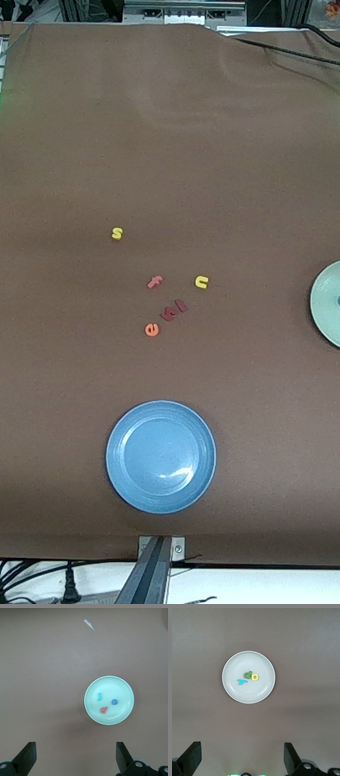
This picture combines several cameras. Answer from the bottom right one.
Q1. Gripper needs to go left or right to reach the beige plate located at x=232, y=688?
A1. left

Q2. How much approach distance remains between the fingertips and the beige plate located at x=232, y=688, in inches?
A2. approximately 15.6 in

